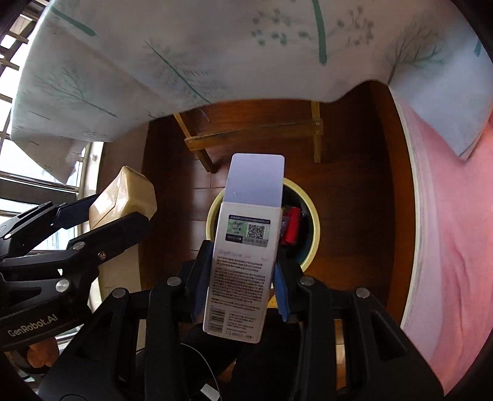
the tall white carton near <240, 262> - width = 1.3 inches
